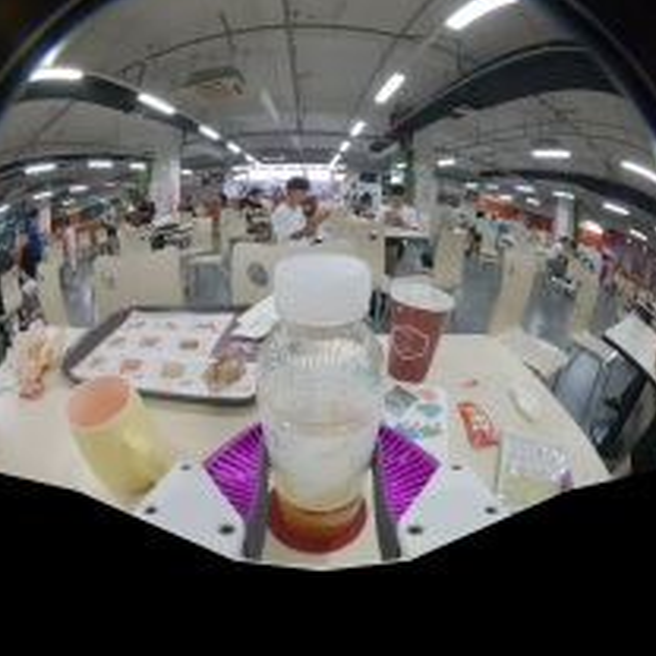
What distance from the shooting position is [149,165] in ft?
17.318

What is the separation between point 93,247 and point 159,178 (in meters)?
2.479

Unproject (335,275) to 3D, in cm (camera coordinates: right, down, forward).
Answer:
(0.3, -1.6, 8.6)

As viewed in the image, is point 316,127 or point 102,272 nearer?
point 102,272

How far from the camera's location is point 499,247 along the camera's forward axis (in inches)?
170.48

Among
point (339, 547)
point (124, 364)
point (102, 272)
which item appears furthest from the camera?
point (102, 272)

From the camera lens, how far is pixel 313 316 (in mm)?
89

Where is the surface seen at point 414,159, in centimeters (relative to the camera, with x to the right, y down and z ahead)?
(210.7, -402.1, 547.0)

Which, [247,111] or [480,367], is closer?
[480,367]

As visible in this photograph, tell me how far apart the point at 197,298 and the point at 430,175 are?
230.68 inches

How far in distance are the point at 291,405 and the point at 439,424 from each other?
0.906 feet

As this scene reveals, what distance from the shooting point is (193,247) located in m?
3.053

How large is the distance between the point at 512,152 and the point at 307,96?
198.83 inches

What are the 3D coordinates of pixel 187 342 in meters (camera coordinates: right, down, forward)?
(-0.245, 0.026, 0.438)

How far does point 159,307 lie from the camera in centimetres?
55.1

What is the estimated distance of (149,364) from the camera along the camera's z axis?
36.9cm

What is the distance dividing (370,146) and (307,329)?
26.906ft

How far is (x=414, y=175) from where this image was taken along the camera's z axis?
5615 mm

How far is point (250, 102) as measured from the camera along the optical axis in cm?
402.1

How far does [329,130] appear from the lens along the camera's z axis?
6.047 meters

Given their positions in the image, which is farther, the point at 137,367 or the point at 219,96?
the point at 219,96

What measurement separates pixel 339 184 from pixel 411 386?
26.051 ft

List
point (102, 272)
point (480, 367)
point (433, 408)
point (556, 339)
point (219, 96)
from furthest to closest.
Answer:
point (219, 96)
point (556, 339)
point (102, 272)
point (480, 367)
point (433, 408)
